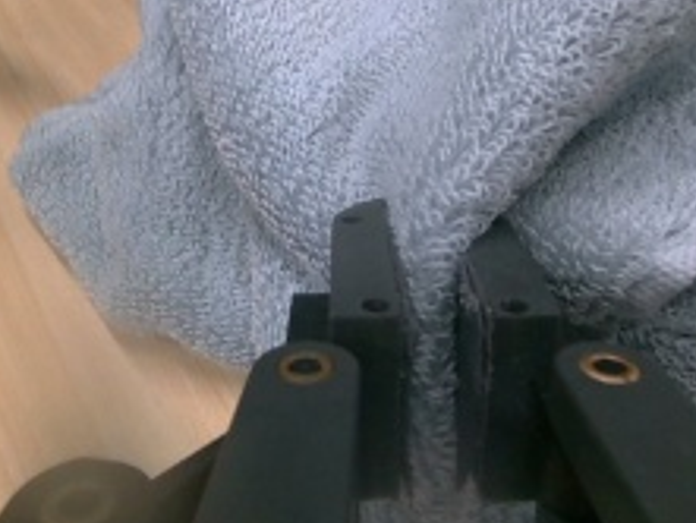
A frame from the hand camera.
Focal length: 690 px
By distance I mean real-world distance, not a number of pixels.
the point at (20, 385) to the point at (155, 370) straight line: 1.7 inches
the point at (684, 1) to the point at (319, 275) straight line: 2.7 inches
the point at (568, 471) to the point at (631, 61) straight line: 2.0 inches
extra camera distance the point at (319, 275) compared to the point at (631, 61): 1.2 inches
the point at (332, 111) to the point at (684, 1) depth separation: 1.5 inches
